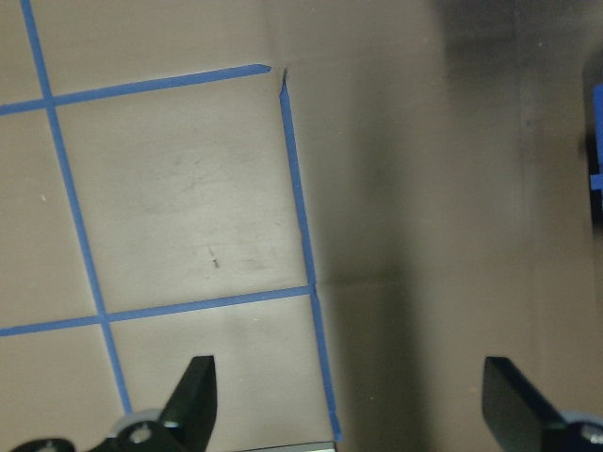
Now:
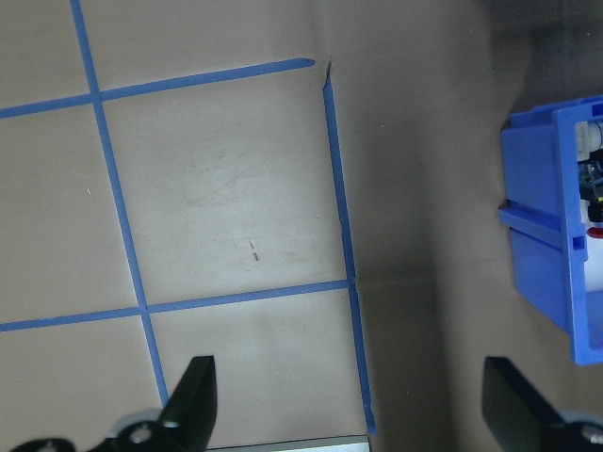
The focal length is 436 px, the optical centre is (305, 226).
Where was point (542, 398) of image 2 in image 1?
on the gripper
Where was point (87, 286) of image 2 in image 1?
[43, 295]
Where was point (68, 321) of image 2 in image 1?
[25, 331]
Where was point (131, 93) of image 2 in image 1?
[85, 99]
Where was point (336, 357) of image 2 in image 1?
[299, 363]
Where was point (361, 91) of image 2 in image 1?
[318, 98]
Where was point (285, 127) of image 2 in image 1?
[242, 133]
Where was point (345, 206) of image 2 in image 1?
[304, 213]
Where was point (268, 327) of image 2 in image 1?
[230, 334]
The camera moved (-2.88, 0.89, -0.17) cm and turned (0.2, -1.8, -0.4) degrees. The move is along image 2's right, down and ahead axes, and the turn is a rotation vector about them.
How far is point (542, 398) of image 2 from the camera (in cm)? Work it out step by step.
Same point in image 1: it moves with the camera, so can't triangulate
Estimated depth ≈ 11.4 cm
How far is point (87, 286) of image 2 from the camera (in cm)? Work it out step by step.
Same point in image 1: (43, 295)
Lens distortion: small
Without the rotation = (43, 295) rotated by (-0.2, 1.8, 0.4) degrees = (61, 294)
Shift in x = 61 - 87 = -26 px
Pixels from centre = 61 - 305 = -244 px
Depth = (focal length * move right - pixels from centre * move ahead) / shift = (436 * (-2.88) - (-244) * (-0.17)) / (-26) = (-1255.68 - 41.48) / (-26) = -1297.16 / (-26) = 49.9 cm
